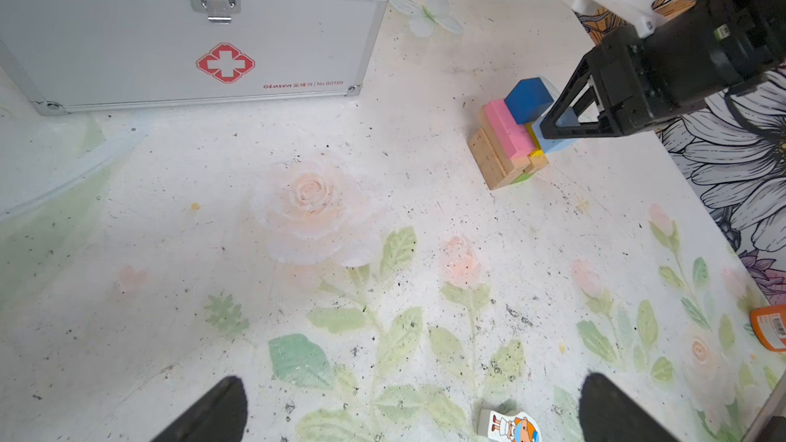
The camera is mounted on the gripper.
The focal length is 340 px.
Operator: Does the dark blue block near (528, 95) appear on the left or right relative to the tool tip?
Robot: right
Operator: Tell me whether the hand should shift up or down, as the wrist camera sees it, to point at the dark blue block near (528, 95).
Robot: up
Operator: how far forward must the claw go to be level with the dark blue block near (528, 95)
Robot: 0.284 meters
